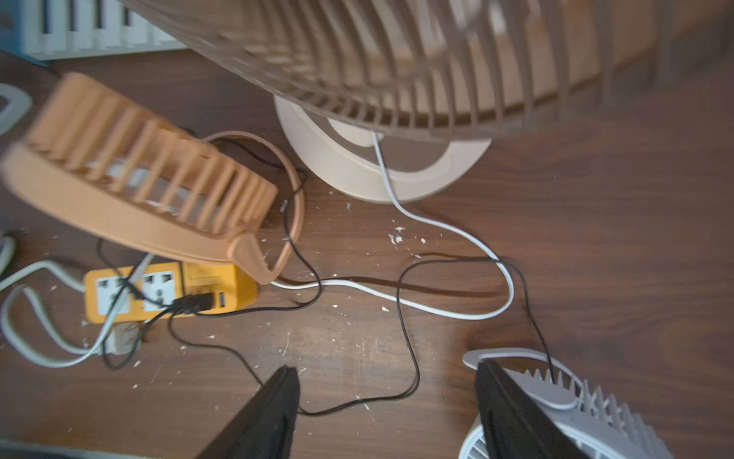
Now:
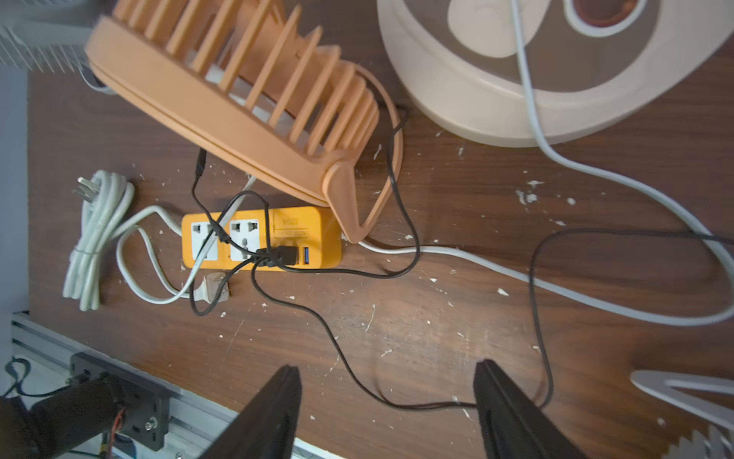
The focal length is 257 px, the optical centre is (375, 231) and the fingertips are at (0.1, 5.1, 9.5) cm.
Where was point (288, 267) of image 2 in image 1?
[204, 313]
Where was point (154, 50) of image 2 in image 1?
[76, 179]
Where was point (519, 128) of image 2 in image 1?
[382, 194]
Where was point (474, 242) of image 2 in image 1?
[363, 274]
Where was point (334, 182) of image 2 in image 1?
[238, 248]
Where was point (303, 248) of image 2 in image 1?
[219, 293]
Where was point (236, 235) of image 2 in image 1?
[149, 288]
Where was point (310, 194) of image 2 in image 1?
[217, 260]
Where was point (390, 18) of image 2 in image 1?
[286, 108]
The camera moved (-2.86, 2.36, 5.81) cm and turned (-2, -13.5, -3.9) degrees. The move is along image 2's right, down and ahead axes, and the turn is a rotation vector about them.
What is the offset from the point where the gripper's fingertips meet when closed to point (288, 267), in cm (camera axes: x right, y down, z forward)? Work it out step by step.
Match in image 1: (204, 313)
Lens distortion: small, but non-square pixels can throw off triangulation
Depth ≈ 19.5 cm
Right of the camera = (x − centre x) × depth / focal length = (288 − 375) × 19.5 / 257 = -6.6 cm
Down from the camera = (y − centre y) × depth / focal length = (267 − 231) × 19.5 / 257 = 2.7 cm
Offset = (right, down, depth) − fingertips = (-6.6, 2.7, 19.5) − (0.1, 5.1, 9.5) = (-6.7, -2.4, 10.0) cm
Between the fingers? no
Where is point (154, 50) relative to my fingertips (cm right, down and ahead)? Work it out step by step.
Match in image 1: (76, 179)
Lens distortion: small
Without the rotation = (76, 179) rotated by (2, 13.5, 3.9) degrees = (191, 166)
Shift in y = 166 − 50 = 116 px
Pixels from centre = 166 − 231 = -65 px
Depth = (focal length × move down − pixels from centre × move ahead) / shift = (257 × 2.36 − (-65) × 5.81) / 116 = (606.52 − (-377.65)) / 116 = 984.17 / 116 = 8.5 cm
Right of the camera ≈ -7.3 cm
Down from the camera ≈ -5.6 cm
Offset = (right, down, depth) − fingertips = (-7.3, -5.6, 8.5) − (0.1, 5.1, 9.5) = (-7.4, -10.7, -1.0) cm
Between the fingers? no
